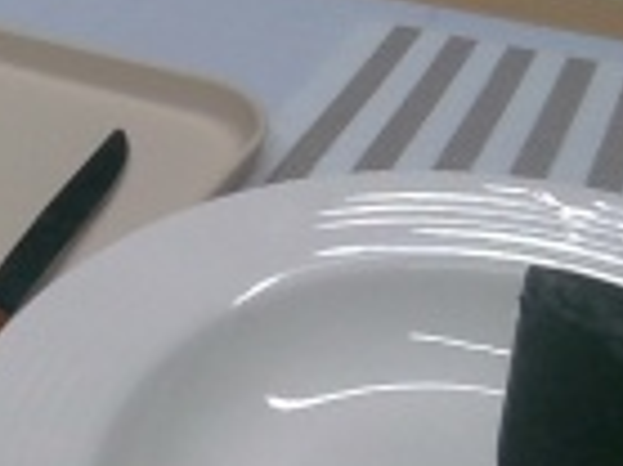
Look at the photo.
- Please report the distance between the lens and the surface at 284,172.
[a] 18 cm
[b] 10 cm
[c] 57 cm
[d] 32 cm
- [d]
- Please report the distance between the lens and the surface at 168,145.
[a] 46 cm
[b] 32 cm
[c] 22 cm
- [b]
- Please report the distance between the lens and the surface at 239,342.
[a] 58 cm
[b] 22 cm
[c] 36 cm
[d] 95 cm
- [b]
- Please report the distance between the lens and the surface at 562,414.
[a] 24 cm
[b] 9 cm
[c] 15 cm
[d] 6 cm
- [b]
